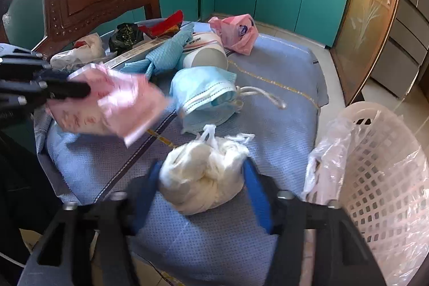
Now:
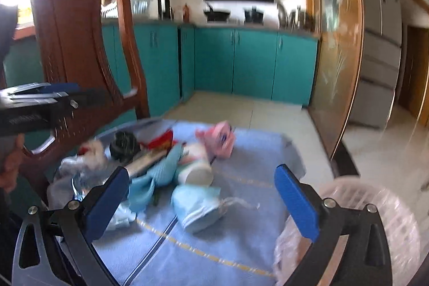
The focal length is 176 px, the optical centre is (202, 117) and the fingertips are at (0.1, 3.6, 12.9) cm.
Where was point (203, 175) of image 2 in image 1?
[215, 55]
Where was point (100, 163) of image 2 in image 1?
[94, 56]
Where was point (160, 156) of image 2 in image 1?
[164, 41]
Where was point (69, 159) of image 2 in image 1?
[60, 54]
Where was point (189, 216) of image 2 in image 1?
[191, 102]
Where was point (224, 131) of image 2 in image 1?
[244, 24]
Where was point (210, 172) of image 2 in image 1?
[224, 56]
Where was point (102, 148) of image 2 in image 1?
[100, 42]
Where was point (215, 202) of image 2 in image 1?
[228, 86]
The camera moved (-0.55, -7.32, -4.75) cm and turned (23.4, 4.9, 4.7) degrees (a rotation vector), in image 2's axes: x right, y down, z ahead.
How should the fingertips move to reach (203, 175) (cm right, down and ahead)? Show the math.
Match in image 1: (215, 55)
Lens distortion: too large to triangulate
Depth by eye ≈ 26.3 cm
Right of the camera ≈ 0.1 cm
Down from the camera ≈ 9.0 cm
Offset = (right, down, depth) − fingertips = (0.1, 9.0, 26.3) − (0.1, 3.6, 12.9) = (0.0, 5.4, 13.4) cm
Between the fingers? no
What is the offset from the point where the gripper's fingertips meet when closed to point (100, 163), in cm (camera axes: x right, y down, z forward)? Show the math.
Match in image 1: (94, 56)
Lens distortion: large, but it has little effect on this depth
With the camera's turn undone = (94, 56) rotated by (-23.4, -4.9, -4.7) degrees = (76, 139)
Disparity in x = 76 − 100 = -24 px
Pixels from centre = 76 − 202 = -126 px
Depth = (focal length × move right − pixels from centre × move ahead) / disparity = (176 × (-0.55) − (-126) × (-4.75)) / (-24) = (-96.8 − 598.5) / (-24) = -695.3 / (-24) = 29.0 cm
Right of the camera ≈ -19.8 cm
Down from the camera ≈ 9.0 cm
Offset = (right, down, depth) − fingertips = (-19.8, 9.0, 29.0) − (0.1, 3.6, 12.9) = (-19.9, 5.4, 16.1) cm
Between the fingers? no
